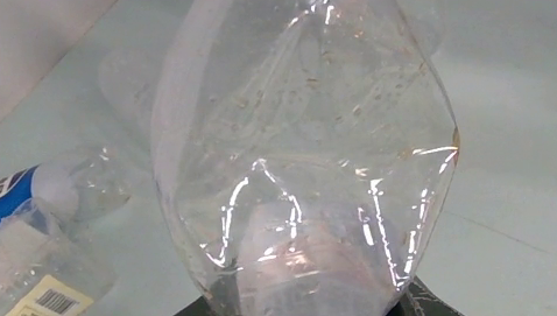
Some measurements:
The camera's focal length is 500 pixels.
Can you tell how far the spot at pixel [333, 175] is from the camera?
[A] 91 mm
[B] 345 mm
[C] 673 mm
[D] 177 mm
[A] 91 mm
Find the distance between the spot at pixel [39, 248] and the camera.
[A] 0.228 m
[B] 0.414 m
[B] 0.414 m
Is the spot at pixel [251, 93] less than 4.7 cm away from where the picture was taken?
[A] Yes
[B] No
[B] No
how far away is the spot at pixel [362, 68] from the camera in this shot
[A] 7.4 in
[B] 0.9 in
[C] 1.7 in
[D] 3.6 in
[D] 3.6 in
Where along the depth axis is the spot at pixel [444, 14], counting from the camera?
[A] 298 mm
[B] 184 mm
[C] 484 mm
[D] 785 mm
[C] 484 mm
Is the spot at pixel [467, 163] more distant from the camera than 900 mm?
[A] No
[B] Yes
[A] No
